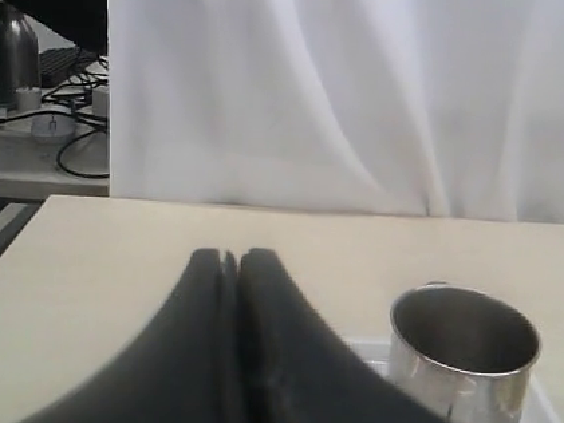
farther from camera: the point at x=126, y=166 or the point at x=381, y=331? point at x=126, y=166
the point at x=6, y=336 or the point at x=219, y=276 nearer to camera point at x=219, y=276
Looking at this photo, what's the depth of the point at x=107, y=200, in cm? 71.7
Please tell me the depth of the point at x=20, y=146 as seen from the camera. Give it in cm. 87.0
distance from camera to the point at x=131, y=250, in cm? 61.8
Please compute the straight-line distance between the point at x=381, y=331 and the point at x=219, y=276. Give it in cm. 44.7
